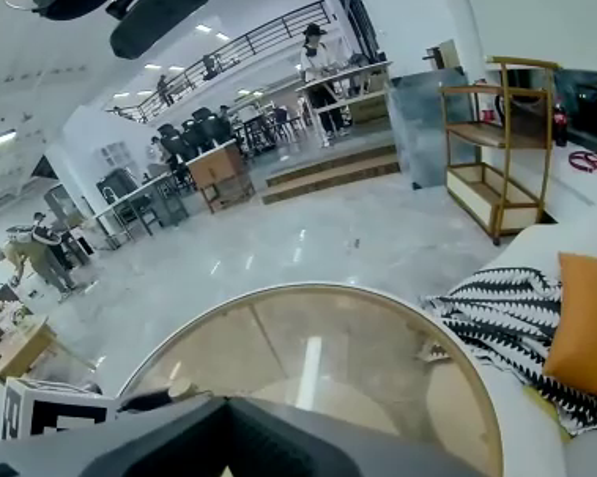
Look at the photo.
### Need depth of point (402, 424) from the camera. [m]
0.36

### Need depth of point (257, 172) from the camera. [m]
3.15

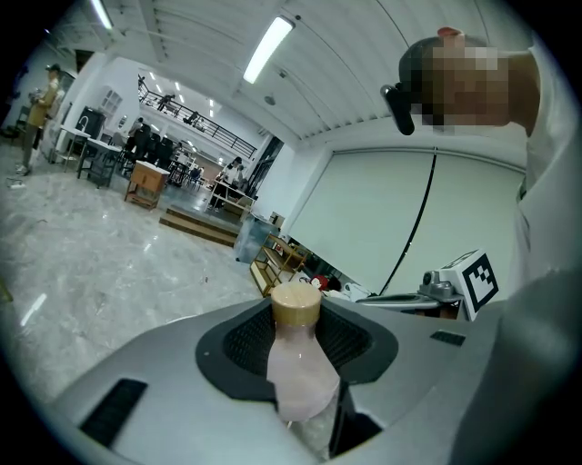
### Need depth of point (350, 277) from the camera. [m]
1.47

### Need depth of point (353, 272) from the camera. [m]
1.47

